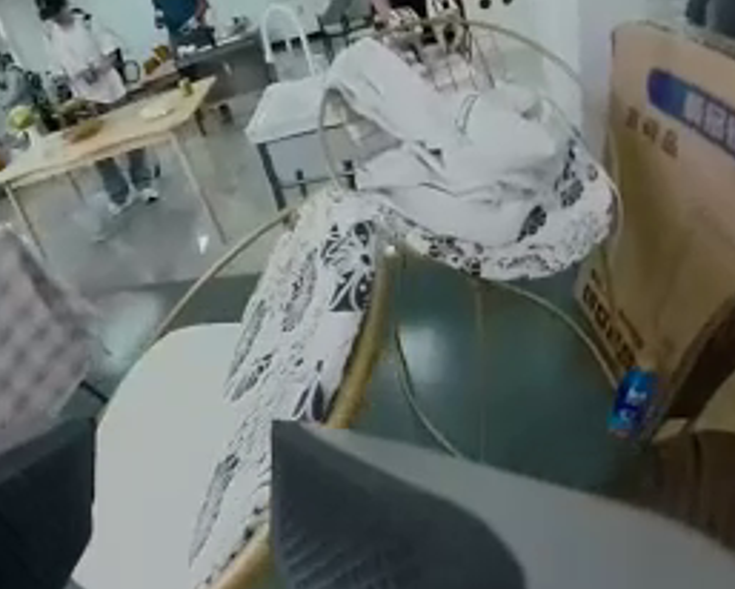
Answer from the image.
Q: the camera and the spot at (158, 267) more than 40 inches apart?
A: yes
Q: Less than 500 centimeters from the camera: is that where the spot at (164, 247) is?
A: yes
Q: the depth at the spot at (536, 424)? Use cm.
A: 99.7 centimeters
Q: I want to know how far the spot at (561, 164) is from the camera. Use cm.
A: 74.0 centimeters
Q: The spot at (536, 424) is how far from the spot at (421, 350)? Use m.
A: 0.331 meters
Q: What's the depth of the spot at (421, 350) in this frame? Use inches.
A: 46.7 inches
